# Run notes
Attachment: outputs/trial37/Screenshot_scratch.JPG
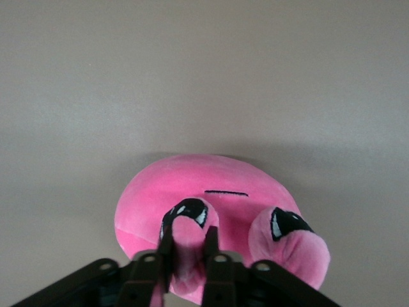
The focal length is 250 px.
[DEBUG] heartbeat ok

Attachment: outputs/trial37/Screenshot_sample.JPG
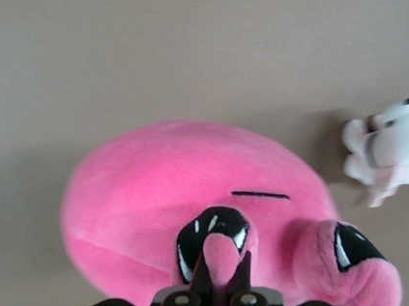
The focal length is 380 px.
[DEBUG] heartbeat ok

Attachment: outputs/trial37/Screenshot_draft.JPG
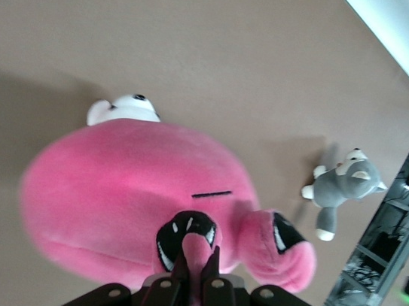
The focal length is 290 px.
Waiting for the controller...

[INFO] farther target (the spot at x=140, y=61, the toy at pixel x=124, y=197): The spot at x=140, y=61.
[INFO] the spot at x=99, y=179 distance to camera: 0.19 meters.
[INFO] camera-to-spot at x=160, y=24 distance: 0.50 meters.
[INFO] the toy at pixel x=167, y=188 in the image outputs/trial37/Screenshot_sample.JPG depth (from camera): 0.19 meters.
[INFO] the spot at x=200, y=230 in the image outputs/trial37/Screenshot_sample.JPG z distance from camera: 0.16 meters.
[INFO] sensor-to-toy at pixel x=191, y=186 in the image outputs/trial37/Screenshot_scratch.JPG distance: 0.20 meters.
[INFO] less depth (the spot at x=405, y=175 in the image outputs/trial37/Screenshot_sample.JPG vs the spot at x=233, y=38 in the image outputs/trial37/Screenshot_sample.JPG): The spot at x=405, y=175 in the image outputs/trial37/Screenshot_sample.JPG.
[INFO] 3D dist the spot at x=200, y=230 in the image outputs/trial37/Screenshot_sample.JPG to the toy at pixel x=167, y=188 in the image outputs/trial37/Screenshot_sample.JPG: 0.04 meters.
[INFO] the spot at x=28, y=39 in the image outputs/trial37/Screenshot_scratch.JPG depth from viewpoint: 0.29 meters.
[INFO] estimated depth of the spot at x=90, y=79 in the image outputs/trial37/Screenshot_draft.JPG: 0.48 meters.
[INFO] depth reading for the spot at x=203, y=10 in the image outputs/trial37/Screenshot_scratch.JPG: 0.30 meters.
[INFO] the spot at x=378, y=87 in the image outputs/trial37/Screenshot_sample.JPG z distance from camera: 0.58 meters.
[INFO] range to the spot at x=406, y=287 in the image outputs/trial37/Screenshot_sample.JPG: 0.66 meters.
